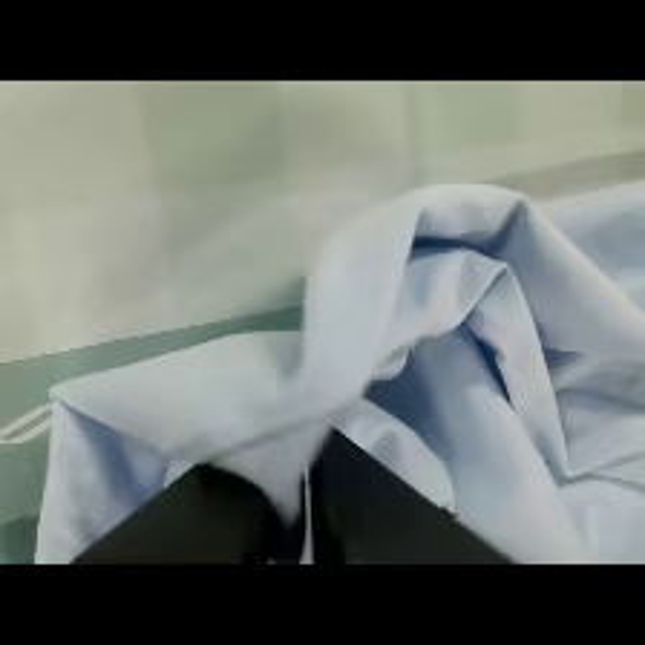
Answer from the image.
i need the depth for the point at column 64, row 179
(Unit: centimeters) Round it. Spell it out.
nineteen centimetres
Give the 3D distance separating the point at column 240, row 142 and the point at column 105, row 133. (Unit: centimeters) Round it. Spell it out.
four centimetres
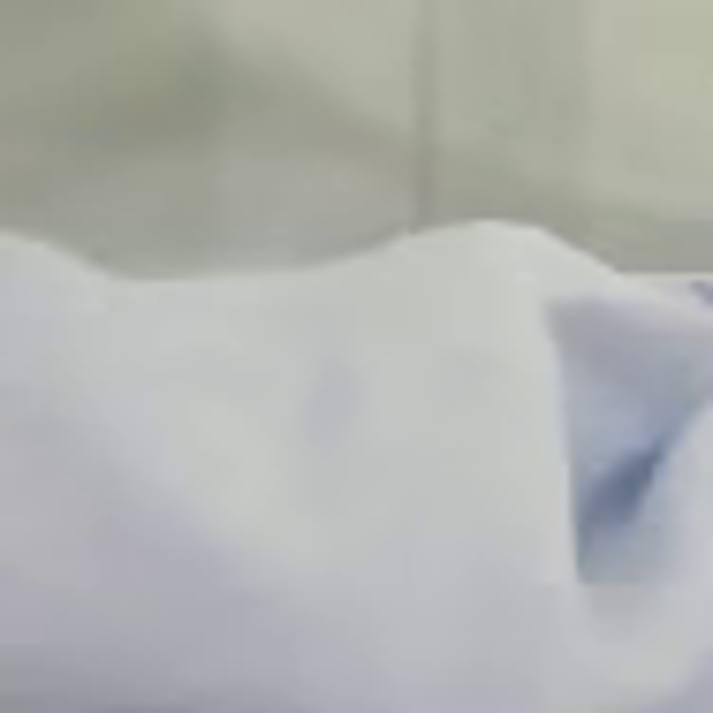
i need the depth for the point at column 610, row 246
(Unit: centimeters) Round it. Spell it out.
thirty-five centimetres
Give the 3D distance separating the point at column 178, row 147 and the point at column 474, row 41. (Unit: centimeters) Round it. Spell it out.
six centimetres
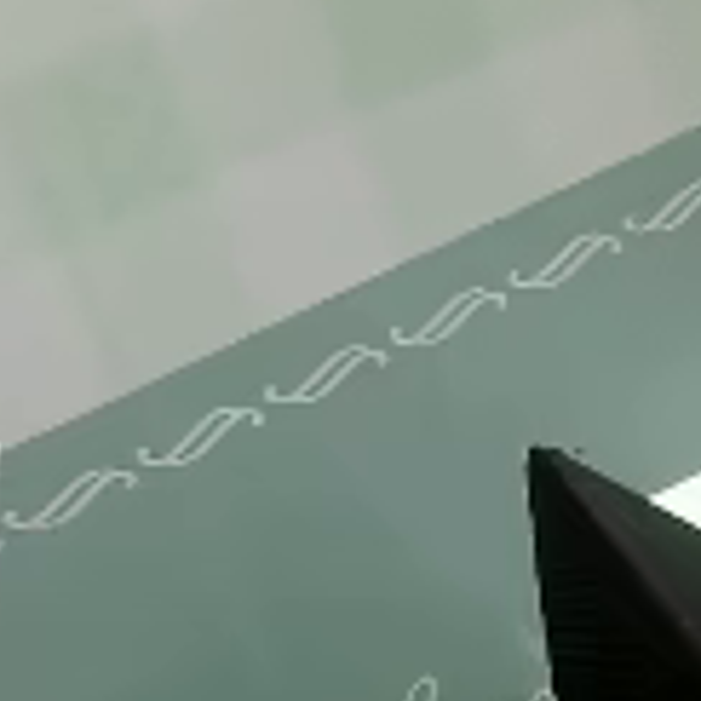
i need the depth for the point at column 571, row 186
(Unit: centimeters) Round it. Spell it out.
thirty-six centimetres
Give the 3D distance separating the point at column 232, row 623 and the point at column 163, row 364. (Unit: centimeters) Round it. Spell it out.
seven centimetres
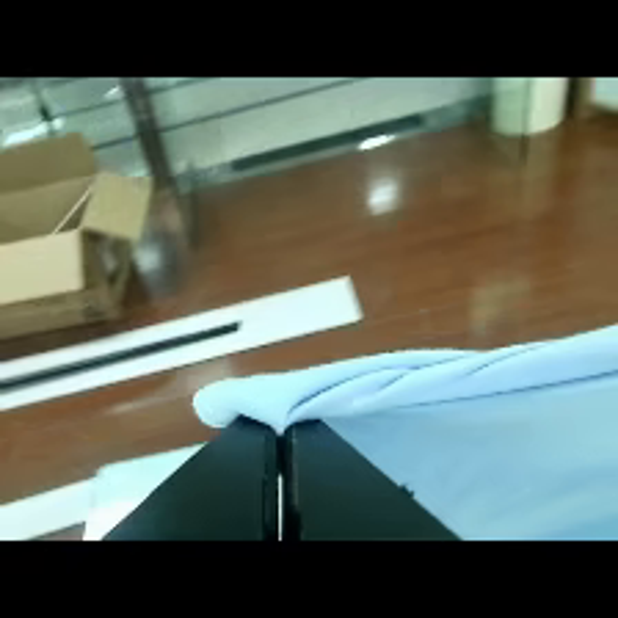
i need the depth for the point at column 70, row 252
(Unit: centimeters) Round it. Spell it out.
seventy-four centimetres
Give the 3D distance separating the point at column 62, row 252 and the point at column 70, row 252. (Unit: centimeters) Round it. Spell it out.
one centimetre
